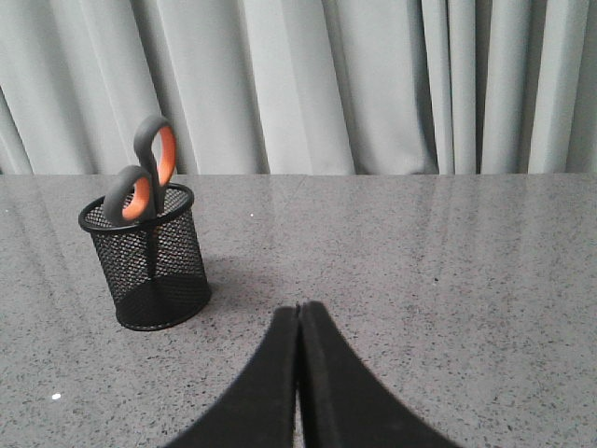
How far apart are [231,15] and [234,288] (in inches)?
15.91

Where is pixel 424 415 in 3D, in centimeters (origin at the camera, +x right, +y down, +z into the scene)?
(7.4, 12.1, 27.6)

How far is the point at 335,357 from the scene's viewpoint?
85mm

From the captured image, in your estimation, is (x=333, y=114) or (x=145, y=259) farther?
(x=333, y=114)

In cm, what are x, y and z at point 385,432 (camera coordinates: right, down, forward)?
(1.1, 3.0, 6.3)

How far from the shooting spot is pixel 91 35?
2.098 ft

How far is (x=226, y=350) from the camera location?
0.345 m

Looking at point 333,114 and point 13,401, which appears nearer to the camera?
point 13,401

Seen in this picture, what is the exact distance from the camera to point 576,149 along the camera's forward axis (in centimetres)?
60.0

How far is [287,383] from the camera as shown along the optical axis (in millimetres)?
78

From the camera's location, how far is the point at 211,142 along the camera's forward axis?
2.283 feet

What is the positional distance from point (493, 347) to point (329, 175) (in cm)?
37.3

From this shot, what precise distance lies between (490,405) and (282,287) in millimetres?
194

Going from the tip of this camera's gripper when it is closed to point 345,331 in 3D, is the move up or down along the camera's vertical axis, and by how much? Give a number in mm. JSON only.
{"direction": "down", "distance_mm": 58}

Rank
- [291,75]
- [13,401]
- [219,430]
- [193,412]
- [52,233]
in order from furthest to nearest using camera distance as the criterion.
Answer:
[291,75] → [52,233] → [13,401] → [193,412] → [219,430]

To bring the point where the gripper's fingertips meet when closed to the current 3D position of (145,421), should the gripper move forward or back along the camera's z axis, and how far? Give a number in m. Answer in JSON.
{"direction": "forward", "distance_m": 0.175}

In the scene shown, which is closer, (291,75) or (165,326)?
(165,326)

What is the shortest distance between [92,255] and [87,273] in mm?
37

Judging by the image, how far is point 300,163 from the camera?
0.677m

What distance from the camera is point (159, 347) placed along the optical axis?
0.354 m

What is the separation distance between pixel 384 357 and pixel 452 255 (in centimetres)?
15.2

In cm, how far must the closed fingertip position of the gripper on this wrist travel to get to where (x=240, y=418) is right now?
5.1

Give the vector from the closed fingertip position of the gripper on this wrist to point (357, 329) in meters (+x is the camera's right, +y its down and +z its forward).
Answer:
(0.042, 0.056, 0.234)

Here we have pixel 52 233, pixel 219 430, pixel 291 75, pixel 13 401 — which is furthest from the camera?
pixel 291 75

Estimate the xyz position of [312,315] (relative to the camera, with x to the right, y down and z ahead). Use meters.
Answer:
(0.002, 0.023, 0.104)

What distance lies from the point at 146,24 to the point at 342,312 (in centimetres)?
52.4

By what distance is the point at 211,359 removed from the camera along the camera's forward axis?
33.7 cm
